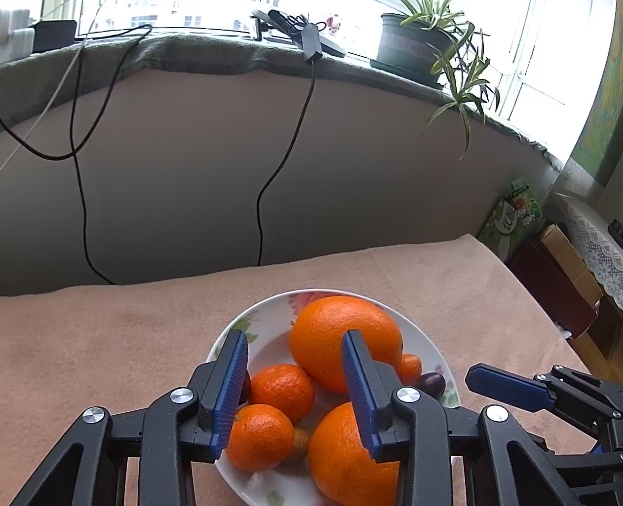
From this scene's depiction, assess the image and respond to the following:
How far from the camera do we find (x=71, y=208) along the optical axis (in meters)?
0.275

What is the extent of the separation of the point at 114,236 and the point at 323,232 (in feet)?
1.053

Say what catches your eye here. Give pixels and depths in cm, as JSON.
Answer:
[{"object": "potted plant", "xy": [419, 46], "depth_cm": 40.0}]

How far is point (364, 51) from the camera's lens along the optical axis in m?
1.056

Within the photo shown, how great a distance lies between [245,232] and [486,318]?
1.113ft

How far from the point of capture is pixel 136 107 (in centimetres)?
25.2

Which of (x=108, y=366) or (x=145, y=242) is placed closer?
(x=108, y=366)

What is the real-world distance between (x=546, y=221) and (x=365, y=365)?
2.943 ft

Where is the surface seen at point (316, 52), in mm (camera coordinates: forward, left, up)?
(289, -8, 227)

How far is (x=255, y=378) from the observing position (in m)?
0.170

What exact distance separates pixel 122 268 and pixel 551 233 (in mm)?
956

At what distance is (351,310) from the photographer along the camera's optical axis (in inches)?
7.25

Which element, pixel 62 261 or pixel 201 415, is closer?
pixel 201 415

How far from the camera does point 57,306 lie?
0.611 ft

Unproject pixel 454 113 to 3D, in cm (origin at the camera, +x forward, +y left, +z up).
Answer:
(46.1, -26.0, 25.0)

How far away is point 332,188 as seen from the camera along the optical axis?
1.466ft

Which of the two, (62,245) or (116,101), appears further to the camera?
(62,245)

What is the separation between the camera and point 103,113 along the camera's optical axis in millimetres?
236
